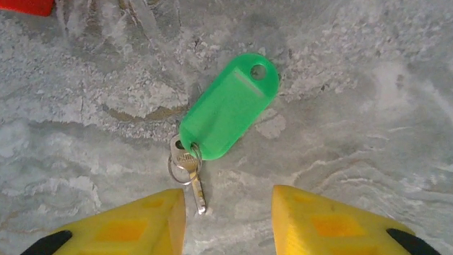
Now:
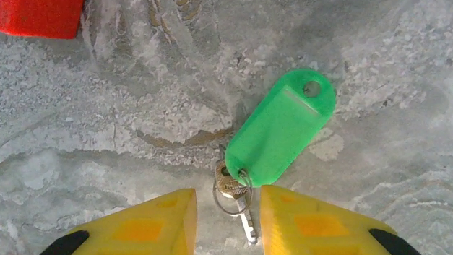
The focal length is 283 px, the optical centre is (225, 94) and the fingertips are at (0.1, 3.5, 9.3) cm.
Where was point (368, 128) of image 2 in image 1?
[308, 110]
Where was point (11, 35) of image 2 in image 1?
out of view
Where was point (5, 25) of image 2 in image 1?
out of view
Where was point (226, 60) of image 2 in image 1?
[185, 43]
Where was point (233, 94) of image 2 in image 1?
[190, 75]
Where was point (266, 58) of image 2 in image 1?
[221, 42]
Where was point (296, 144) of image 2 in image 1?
[244, 122]
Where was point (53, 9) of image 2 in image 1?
out of view
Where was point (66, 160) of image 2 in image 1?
[36, 130]
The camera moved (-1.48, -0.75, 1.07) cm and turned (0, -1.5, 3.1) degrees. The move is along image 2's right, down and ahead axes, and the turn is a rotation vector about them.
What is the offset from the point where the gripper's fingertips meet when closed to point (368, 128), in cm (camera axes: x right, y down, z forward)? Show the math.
In image 1: (308, 110)
Lens distortion: small
Corrected for the turn = (308, 110) rotated by (0, 1.5, -3.1) degrees = (317, 105)
Shift in x = 317 - 368 = -51 px
Pixels from centre = 317 - 225 = 92 px
Depth = (focal length * move right - pixels from centre * move ahead) / shift = (283 * (-1.48) - 92 * 1.07) / (-51) = (-418.84 - 98.44) / (-51) = -517.28 / (-51) = 10.1 cm
Right of the camera = (x - centre x) * depth / focal length = (368 - 225) * 10.1 / 283 = 5.1 cm
Down from the camera = (y - centre y) * depth / focal length = (128 - 94) * 10.1 / 283 = 1.2 cm
Offset = (right, down, depth) - fingertips = (5.1, 1.2, 10.1) - (0.1, 3.5, 9.3) = (5.0, -2.3, 0.8) cm
Is that point where the fingertips would close? no
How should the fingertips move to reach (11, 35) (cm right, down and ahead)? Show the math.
In image 1: out of view, so can't triangulate
Depth by eye ~ 12.3 cm
Right of the camera = (x - centre x) * depth / focal length = (11 - 225) * 12.3 / 283 = -9.3 cm
Down from the camera = (y - centre y) * depth / focal length = (35 - 94) * 12.3 / 283 = -2.6 cm
Offset = (right, down, depth) - fingertips = (-9.3, -2.6, 12.3) - (0.1, 3.5, 9.3) = (-9.4, -6.1, 3.0) cm
Is that point where the fingertips would close? no
